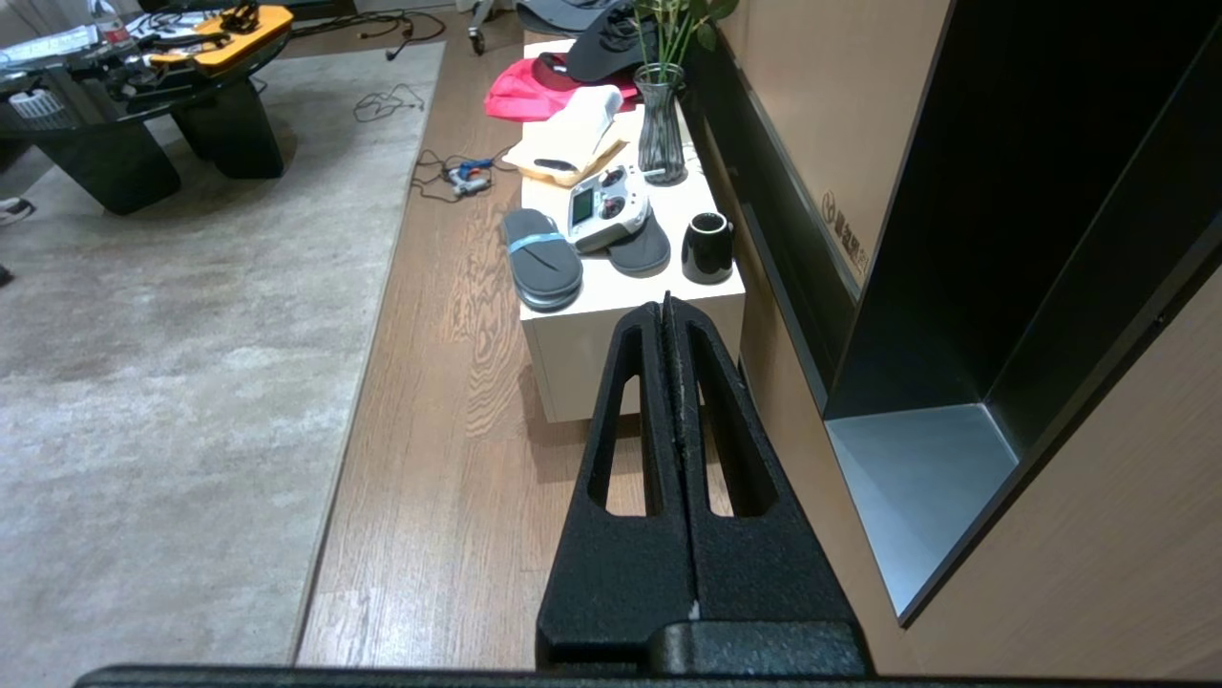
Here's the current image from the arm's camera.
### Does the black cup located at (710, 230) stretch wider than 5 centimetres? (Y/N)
Y

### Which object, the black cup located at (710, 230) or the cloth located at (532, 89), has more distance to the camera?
The cloth.

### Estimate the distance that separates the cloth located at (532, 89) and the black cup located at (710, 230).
Just about 76.0 centimetres.

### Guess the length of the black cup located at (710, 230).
I'd put the black cup located at (710, 230) at 11.8 centimetres.

